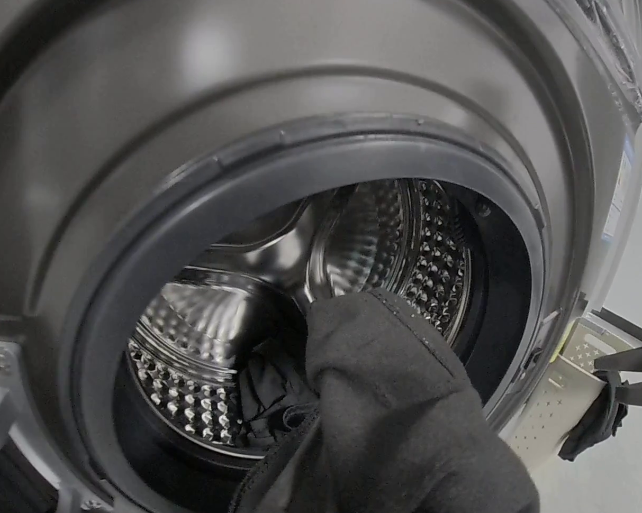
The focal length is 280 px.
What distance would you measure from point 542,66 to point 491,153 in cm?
6.3

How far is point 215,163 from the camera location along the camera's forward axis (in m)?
0.076

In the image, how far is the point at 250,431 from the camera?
344 mm

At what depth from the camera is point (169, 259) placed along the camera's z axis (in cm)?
7.8

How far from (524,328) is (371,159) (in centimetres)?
20.0

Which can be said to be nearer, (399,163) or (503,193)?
(399,163)

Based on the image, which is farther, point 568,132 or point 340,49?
point 568,132

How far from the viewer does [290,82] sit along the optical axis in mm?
77

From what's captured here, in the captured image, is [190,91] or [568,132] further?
[568,132]

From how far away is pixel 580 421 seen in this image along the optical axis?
362mm

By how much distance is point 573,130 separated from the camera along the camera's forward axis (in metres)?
0.122

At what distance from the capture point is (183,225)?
76 millimetres

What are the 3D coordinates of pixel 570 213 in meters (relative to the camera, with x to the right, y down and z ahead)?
(0.186, -0.034, 0.157)

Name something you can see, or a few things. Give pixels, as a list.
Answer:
- garment (405, 454)
- drum (373, 253)

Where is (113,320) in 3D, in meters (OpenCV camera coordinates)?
(-0.068, 0.020, 0.078)

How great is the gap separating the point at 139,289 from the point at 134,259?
10 millimetres

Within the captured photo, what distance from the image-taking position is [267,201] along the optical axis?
82 mm
